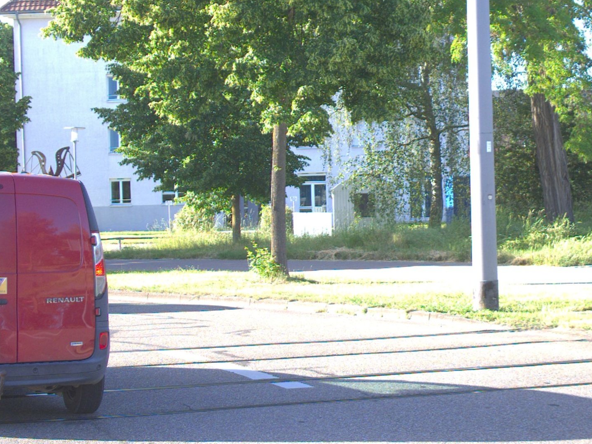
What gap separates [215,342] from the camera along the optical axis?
1577cm

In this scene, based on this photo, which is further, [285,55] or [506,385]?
[285,55]

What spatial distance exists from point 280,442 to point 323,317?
10323 millimetres

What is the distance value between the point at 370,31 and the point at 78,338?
1474 cm

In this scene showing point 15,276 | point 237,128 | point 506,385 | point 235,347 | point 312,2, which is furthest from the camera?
point 237,128

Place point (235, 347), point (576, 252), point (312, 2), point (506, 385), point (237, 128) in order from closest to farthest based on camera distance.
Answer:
point (506, 385) < point (235, 347) < point (312, 2) < point (576, 252) < point (237, 128)

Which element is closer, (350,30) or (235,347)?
(235,347)

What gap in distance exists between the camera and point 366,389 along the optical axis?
1161 centimetres

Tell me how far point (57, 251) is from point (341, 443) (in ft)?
7.43

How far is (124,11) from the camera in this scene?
26261 mm

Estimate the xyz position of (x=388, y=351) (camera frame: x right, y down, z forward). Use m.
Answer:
(0.96, 1.33, 14.66)

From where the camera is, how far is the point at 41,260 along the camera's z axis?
942 cm

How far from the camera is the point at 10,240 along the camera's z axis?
30.8 ft

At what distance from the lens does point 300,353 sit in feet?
47.8

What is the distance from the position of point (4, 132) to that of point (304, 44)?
34.6ft

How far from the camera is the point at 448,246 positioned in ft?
106

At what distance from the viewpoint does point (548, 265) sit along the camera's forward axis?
94.4 feet

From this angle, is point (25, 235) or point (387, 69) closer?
point (25, 235)

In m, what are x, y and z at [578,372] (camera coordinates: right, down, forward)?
(2.51, 1.33, 12.56)

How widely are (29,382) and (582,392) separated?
14.7 feet

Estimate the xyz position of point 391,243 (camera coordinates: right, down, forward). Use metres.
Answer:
(2.28, 0.51, 33.66)

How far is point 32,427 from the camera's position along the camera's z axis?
9.74 meters

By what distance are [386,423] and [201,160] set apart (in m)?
32.5
